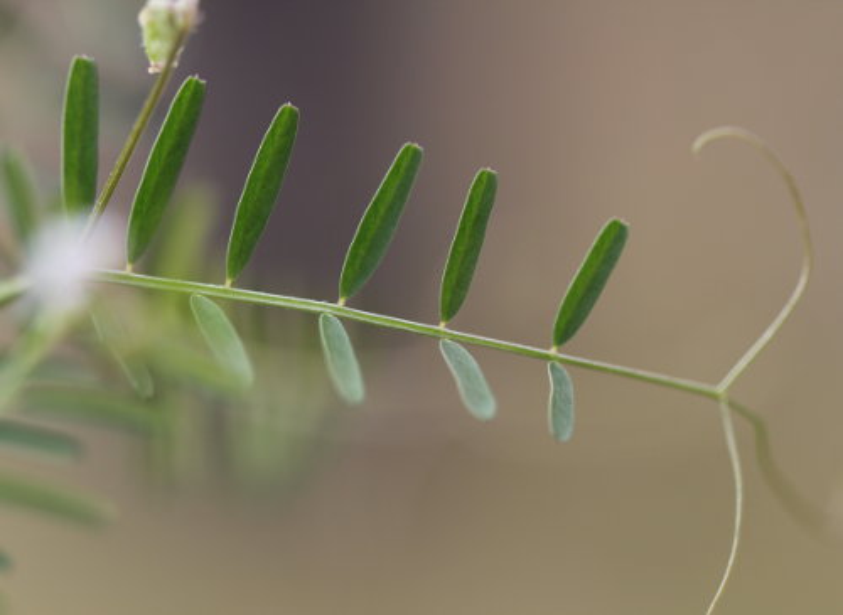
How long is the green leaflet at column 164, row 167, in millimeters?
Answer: 12 mm
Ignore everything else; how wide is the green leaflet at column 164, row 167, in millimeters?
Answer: 2 mm
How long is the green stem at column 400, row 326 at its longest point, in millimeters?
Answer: 35 mm
